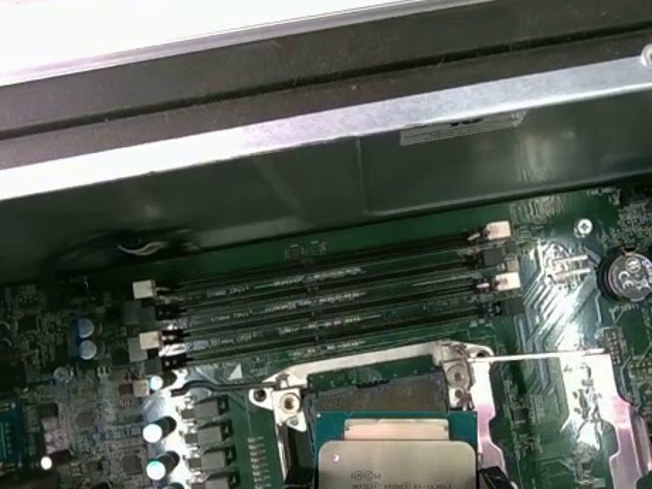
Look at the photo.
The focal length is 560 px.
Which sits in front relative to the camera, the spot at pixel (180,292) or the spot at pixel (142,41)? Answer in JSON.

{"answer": "spot at pixel (180,292)"}

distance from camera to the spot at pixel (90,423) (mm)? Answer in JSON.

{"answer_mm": 238}

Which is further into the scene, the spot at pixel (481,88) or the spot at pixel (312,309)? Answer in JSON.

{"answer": "spot at pixel (312,309)"}

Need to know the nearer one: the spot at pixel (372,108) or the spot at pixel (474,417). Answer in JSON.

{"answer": "spot at pixel (372,108)"}

